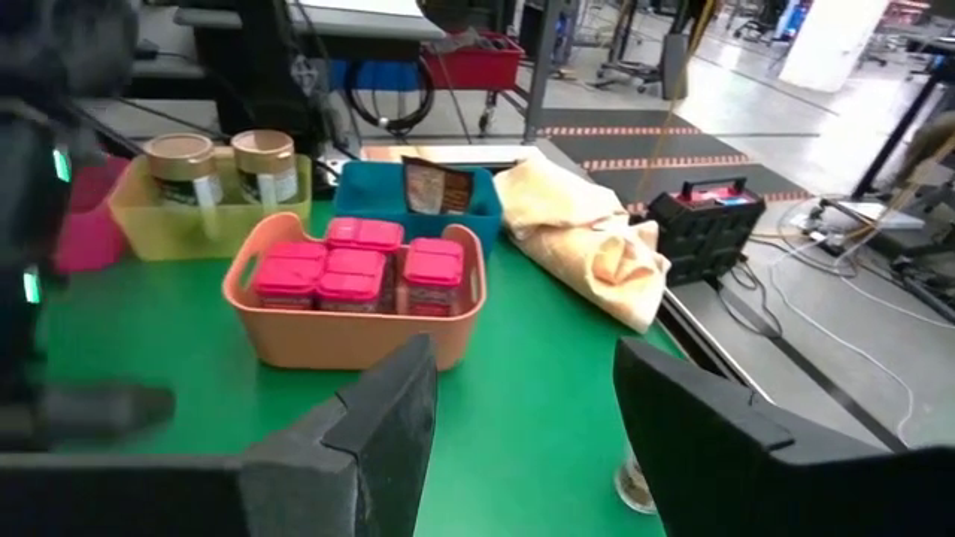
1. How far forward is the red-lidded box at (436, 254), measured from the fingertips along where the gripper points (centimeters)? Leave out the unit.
31.2
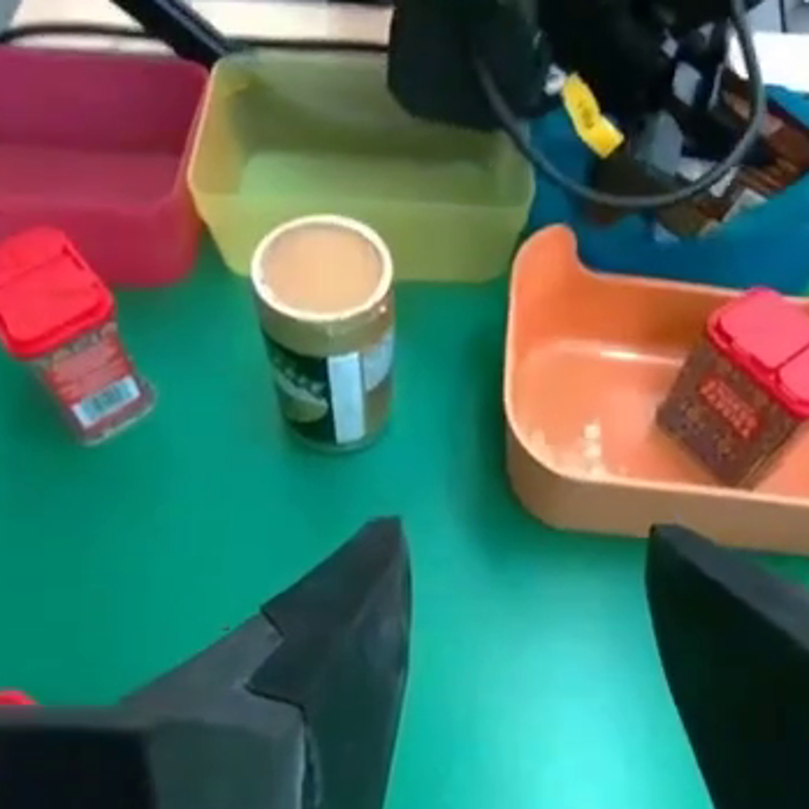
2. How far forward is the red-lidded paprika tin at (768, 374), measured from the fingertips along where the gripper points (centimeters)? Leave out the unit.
22.4
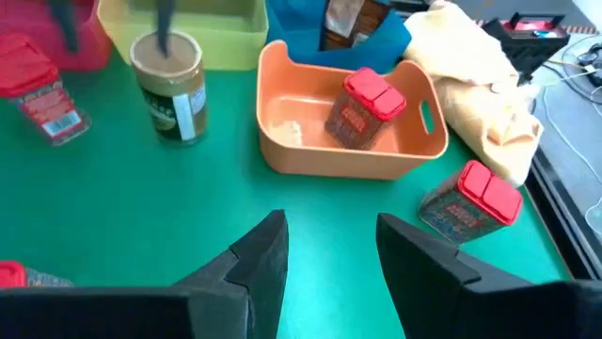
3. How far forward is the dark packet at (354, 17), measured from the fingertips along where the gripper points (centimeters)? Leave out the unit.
35.5
